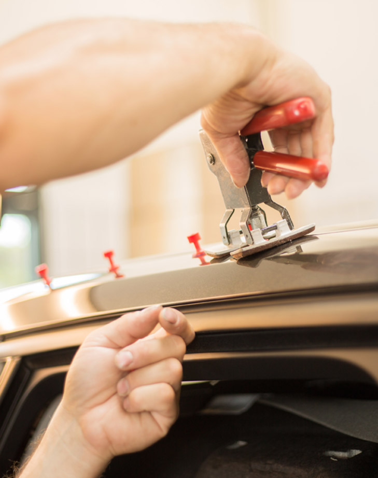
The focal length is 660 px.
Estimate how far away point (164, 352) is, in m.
0.58
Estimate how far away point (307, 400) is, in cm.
72.9
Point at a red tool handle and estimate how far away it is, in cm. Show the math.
Position in the image: (291, 165)
Endpoints: (253, 158), (327, 172)
Apparent size = √((327 − 253)² + (172 − 158)²) = 75 px
Actual size ≈ 6.5 cm
Depth = focal length × actual size / apparent size = 660 × 6.5 / 75 = 57.2 cm
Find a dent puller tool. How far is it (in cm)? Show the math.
Position in the image: (254, 189)
Endpoints: (238, 257), (287, 102)
Apparent size = √((287 − 238)² + (257 − 102)²) = 163 px
Actual size ≈ 15.5 cm
Depth = focal length × actual size / apparent size = 660 × 15.5 / 163 = 62.8 cm
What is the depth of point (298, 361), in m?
0.51
